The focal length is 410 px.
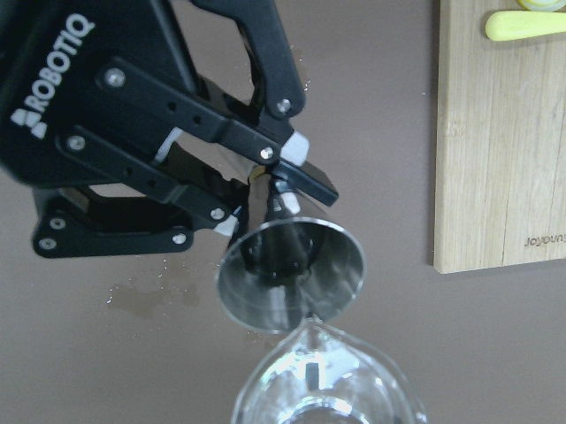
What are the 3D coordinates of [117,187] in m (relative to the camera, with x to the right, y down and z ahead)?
(-0.150, -0.021, 0.367)

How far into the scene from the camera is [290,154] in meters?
0.165

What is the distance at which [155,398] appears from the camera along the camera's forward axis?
0.444 meters

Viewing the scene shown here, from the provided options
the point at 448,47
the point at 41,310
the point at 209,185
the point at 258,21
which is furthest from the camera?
the point at 41,310

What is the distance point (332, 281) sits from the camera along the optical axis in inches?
5.57

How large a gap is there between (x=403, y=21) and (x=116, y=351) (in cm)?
41.6

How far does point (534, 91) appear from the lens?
13.92 inches

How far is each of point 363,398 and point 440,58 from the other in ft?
1.037

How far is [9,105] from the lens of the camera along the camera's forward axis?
4.82 inches

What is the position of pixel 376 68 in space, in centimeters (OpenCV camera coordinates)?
(8.0, -12.3, 35.3)

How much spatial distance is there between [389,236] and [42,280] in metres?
0.337

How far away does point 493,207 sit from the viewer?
15.21 inches

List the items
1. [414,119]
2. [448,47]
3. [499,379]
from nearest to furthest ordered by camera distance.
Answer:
[448,47]
[414,119]
[499,379]

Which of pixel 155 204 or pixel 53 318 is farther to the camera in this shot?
pixel 53 318

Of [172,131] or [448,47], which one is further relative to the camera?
[448,47]

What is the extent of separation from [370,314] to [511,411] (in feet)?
0.780

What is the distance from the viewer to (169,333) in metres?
0.419

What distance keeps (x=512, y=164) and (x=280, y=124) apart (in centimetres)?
30.4

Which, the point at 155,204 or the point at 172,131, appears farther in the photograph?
the point at 155,204

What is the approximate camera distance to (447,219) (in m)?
0.387

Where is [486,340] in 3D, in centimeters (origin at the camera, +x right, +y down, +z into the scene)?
(22.7, 14.6, 45.8)

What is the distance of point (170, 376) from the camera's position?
436 millimetres

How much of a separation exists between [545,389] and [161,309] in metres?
0.460
